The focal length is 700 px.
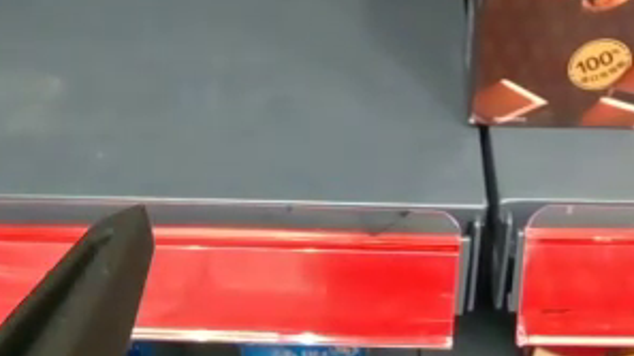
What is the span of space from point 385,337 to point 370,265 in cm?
3.0

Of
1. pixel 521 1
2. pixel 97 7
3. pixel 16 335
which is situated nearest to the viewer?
pixel 16 335

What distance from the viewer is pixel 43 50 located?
0.979ft

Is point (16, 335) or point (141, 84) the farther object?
point (141, 84)

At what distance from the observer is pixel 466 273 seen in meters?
0.235

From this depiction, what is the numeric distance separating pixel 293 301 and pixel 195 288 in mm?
34

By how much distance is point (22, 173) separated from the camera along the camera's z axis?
0.252 metres

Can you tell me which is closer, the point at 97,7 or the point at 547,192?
the point at 547,192

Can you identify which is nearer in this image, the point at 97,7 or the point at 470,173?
the point at 470,173

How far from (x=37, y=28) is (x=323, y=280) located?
169 millimetres

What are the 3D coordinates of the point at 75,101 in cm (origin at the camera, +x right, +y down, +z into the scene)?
(-9.0, -2.8, 27.6)

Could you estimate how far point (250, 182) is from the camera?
0.240 meters

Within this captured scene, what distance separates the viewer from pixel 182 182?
0.798ft

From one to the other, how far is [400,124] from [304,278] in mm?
65

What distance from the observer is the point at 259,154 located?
9.79 inches

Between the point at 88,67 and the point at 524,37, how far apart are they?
169mm

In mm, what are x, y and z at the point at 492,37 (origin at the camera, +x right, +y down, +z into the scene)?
(57, -45, 226)

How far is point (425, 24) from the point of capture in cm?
29.1

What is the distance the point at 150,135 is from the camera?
0.853 feet

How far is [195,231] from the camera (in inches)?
9.32

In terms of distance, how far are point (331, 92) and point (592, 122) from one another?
0.095 metres

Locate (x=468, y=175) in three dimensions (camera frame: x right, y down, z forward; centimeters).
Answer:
(5.1, 0.0, 23.4)

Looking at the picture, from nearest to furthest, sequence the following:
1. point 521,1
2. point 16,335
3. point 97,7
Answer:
1. point 16,335
2. point 521,1
3. point 97,7
